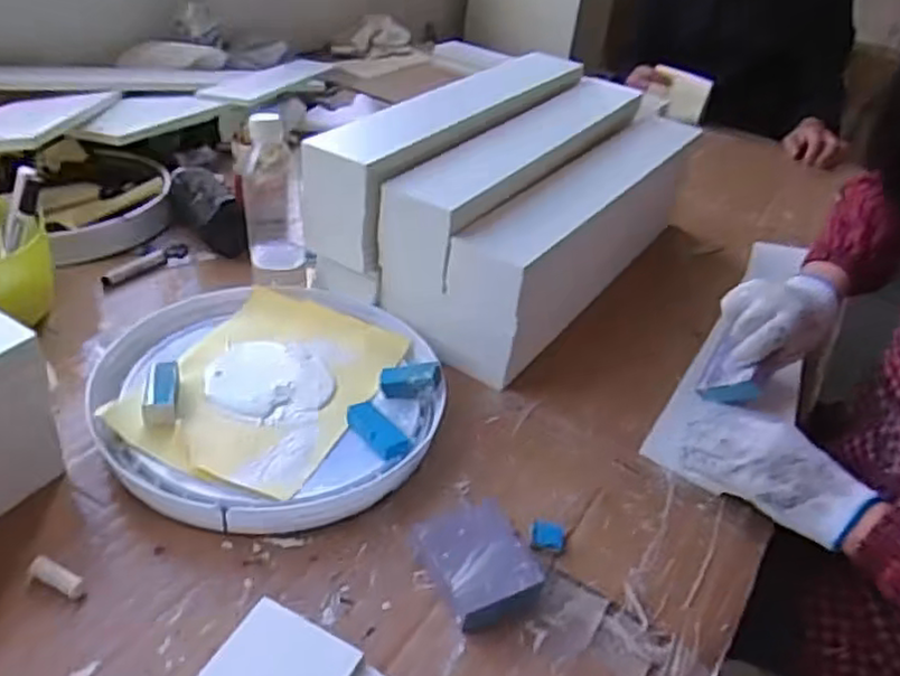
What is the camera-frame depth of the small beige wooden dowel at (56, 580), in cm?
52.0
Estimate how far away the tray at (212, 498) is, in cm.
68.0
